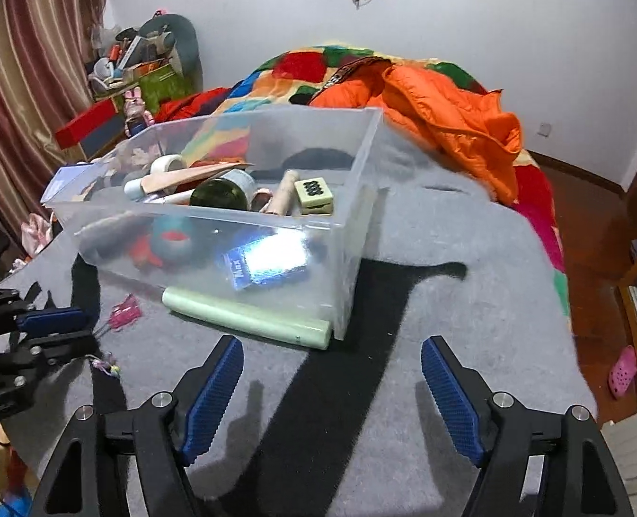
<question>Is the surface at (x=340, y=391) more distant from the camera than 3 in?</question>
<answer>Yep</answer>
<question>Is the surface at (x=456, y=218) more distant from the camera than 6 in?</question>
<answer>Yep</answer>
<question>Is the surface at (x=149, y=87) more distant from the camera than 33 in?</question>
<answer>Yep</answer>
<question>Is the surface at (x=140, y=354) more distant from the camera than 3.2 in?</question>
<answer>Yep</answer>
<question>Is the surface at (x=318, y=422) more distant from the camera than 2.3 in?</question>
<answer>Yep</answer>
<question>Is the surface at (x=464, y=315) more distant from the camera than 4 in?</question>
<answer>Yep</answer>
